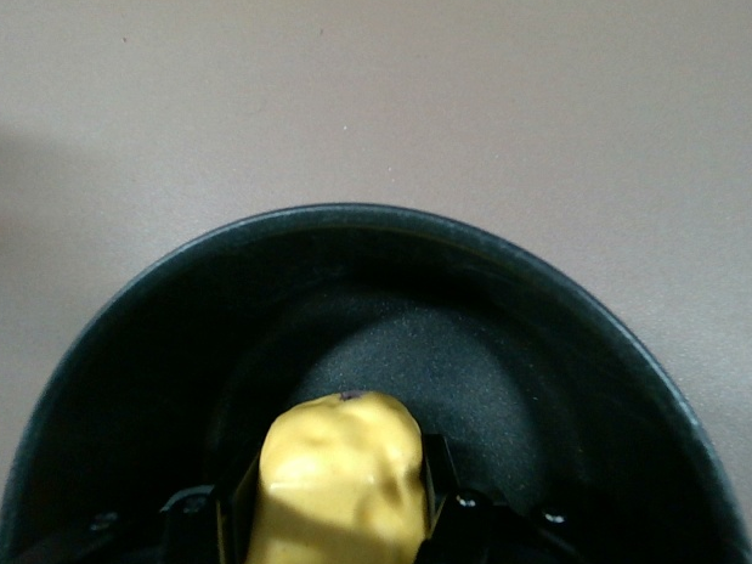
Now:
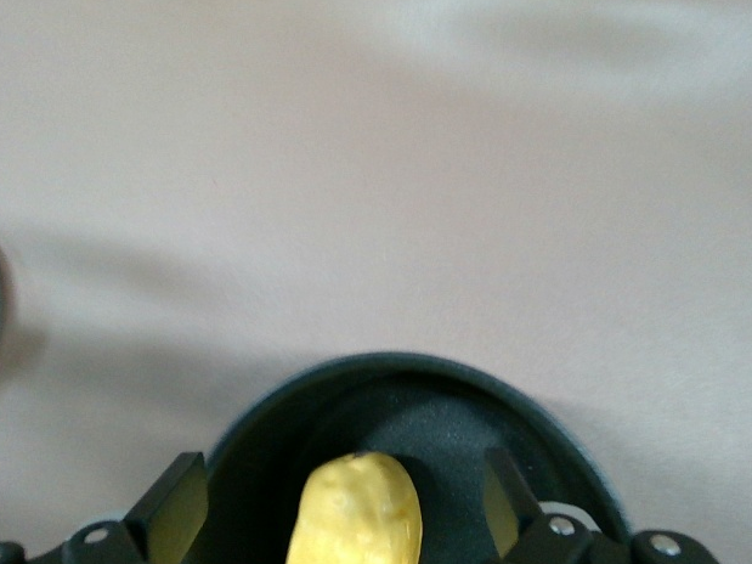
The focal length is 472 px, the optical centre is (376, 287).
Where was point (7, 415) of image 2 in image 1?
out of view
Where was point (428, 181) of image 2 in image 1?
[404, 27]
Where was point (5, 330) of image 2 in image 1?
out of view
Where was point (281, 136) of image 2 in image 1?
out of view
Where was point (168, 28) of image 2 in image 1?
out of view
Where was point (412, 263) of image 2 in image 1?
[382, 135]
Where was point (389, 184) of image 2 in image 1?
[352, 32]
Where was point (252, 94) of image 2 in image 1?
out of view
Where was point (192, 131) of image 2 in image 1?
out of view
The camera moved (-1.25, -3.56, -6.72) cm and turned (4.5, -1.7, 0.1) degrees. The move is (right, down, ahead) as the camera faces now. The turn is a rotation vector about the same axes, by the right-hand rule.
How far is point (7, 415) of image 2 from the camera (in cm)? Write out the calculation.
Match in image 1: out of view, so can't triangulate
Depth by eye ≈ 31.4 cm
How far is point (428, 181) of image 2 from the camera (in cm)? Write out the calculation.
Match in image 1: (404, 27)
Lens distortion: small
Without the rotation = (404, 27) rotated by (-4.5, 1.7, -0.1) degrees = (416, 73)
Shift in y = 73 - 181 = -108 px
Pixels from centre = 73 - 287 = -214 px
Depth = (focal length · move down - pixels from centre · move ahead) / shift = (472 · (-3.56) - (-214) · (-6.72)) / (-108) = (-1680.32 - 1438.08) / (-108) = -3118.4 / (-108) = 28.9 cm
